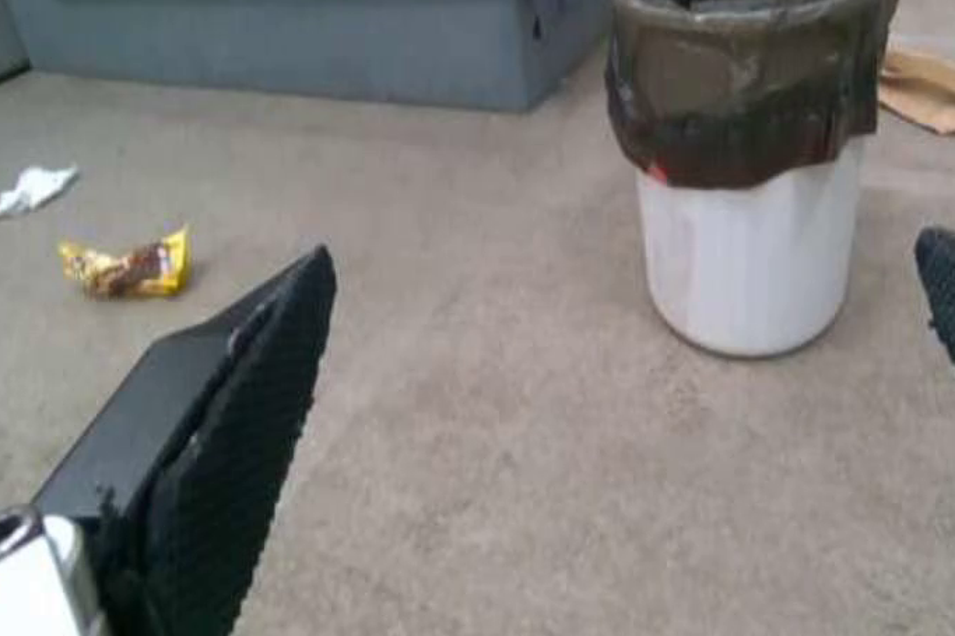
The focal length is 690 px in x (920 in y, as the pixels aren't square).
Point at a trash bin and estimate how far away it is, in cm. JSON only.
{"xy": [748, 141], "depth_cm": 54.9}
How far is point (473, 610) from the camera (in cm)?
46.2
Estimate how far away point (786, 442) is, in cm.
54.2
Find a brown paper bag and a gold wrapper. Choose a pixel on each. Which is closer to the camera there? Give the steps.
Brown paper bag: at (937, 91), depth ≈ 97.9 cm
Gold wrapper: at (127, 266), depth ≈ 81.6 cm
Depths: 81.6 < 97.9
Closer to the camera: gold wrapper
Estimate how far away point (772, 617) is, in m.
0.435
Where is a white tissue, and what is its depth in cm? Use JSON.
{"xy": [31, 193], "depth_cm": 108.7}
